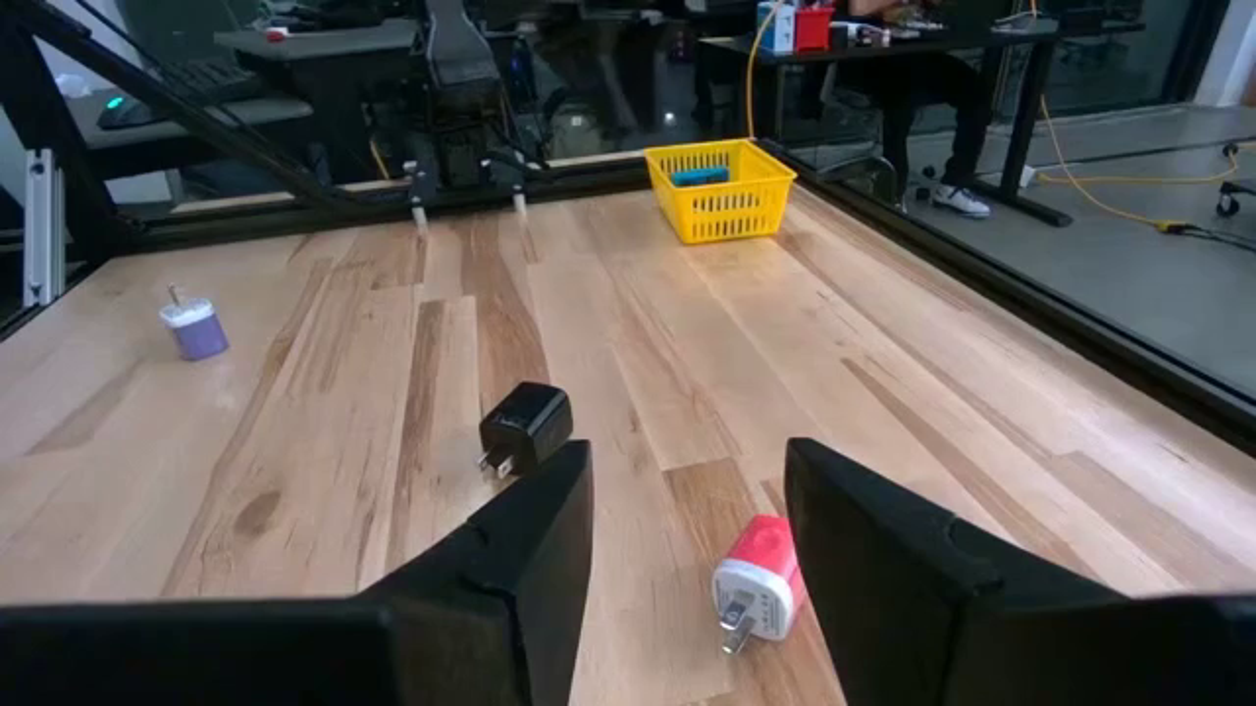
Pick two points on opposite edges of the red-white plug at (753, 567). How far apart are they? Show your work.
Real span ≈ 3.9 cm
Endpoints: (746, 528), (767, 638)
Apparent span = √((767 - 746)² + (638 - 528)²) = 112 px
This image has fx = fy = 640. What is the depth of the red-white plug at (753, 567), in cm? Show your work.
Distance = focal length × real span / apparent span = 640 × 3.9 / 112 = 22.3 cm
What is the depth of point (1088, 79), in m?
4.584
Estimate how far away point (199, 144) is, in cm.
97.0
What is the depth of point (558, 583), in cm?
7.5
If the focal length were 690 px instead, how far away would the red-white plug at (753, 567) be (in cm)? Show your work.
Distance = focal length × real span / apparent span = 690 × 3.9 / 112 = 24.0 cm
